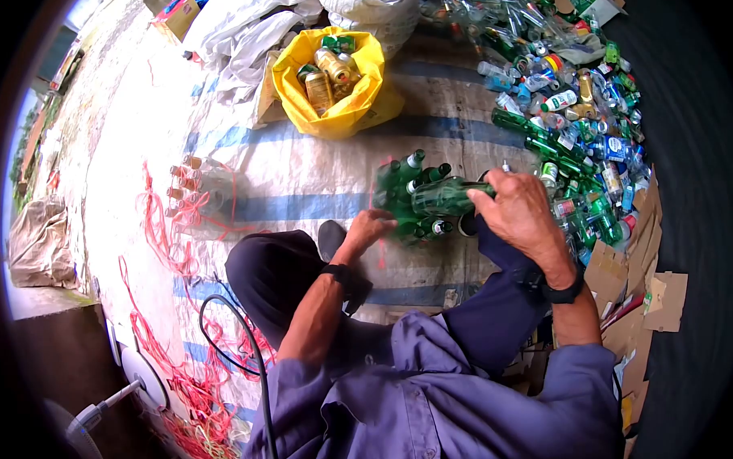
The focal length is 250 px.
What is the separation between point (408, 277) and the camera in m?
0.800

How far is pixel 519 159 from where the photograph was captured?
2.789 feet

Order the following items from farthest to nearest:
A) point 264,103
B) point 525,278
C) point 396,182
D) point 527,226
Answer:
point 264,103 > point 396,182 > point 525,278 > point 527,226

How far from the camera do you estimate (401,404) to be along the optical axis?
9.17 inches

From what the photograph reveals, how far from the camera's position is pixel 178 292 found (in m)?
0.794

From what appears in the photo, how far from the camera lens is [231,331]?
2.593 feet

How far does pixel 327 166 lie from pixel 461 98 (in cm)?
60.4

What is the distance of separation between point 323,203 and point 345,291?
1.526 feet

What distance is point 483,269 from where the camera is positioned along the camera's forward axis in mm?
821

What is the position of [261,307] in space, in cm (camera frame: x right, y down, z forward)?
(-16.6, 12.1, 35.3)

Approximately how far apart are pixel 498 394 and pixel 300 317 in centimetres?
30.4

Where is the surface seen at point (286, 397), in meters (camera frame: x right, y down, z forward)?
(-0.095, 0.191, 0.228)

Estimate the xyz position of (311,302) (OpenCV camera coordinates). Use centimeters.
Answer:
(-8.6, 11.2, 36.6)

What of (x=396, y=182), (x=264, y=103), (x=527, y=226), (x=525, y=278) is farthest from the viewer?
(x=264, y=103)

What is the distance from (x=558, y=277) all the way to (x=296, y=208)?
765mm

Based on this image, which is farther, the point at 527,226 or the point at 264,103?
the point at 264,103

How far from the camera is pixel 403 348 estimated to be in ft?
1.279

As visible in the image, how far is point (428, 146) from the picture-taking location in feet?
2.702

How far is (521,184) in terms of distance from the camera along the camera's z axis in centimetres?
23.5

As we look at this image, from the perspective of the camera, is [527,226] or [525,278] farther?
[525,278]

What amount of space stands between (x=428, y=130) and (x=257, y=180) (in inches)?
25.46

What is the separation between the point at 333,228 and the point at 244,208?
34.1 centimetres
